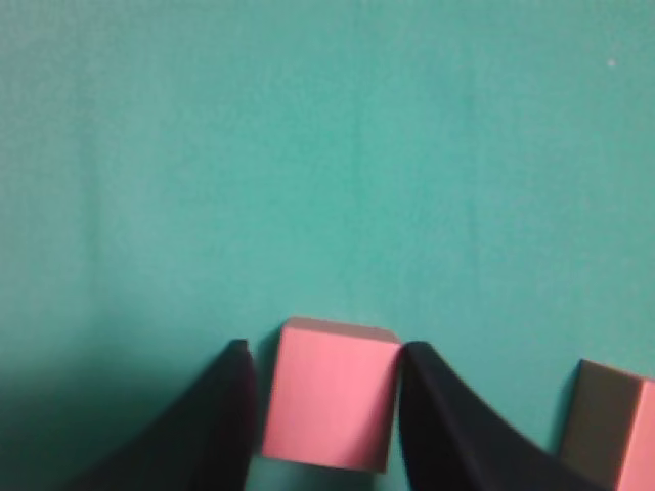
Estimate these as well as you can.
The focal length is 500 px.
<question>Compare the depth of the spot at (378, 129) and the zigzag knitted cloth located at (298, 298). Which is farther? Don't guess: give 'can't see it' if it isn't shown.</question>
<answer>can't see it</answer>
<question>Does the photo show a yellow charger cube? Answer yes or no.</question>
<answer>No.</answer>
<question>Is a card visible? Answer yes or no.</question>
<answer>No.</answer>
